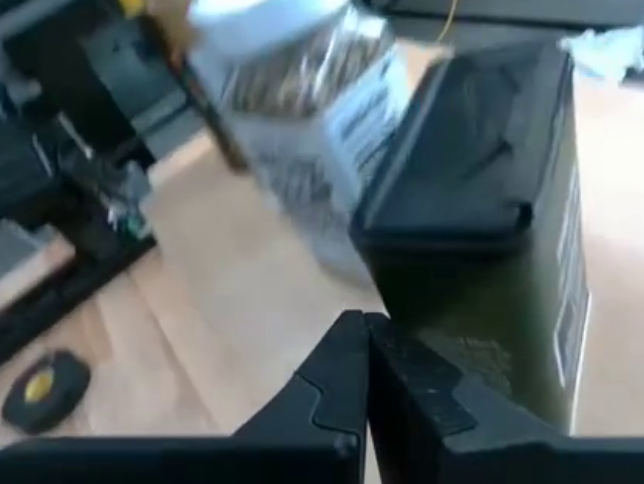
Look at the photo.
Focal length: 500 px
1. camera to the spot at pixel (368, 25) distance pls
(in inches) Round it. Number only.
5
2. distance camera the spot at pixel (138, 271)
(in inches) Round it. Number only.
21
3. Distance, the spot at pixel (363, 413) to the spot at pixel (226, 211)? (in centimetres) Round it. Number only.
21
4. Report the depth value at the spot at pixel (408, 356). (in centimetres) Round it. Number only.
8
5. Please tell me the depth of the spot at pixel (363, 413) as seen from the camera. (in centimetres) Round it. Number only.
6
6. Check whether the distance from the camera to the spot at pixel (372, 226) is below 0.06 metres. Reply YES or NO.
NO
